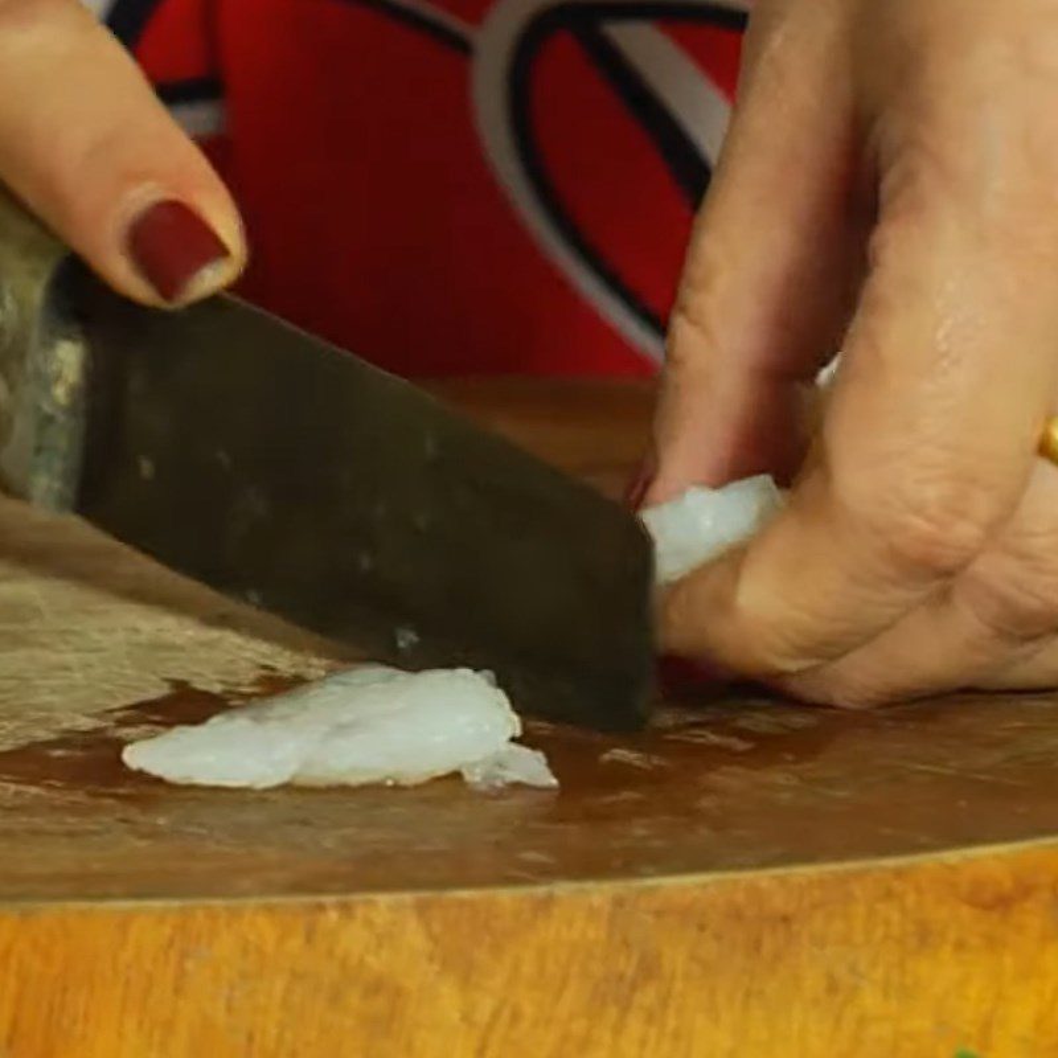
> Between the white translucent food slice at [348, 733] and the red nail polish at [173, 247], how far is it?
5.7 cm
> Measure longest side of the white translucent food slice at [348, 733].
4.4 cm
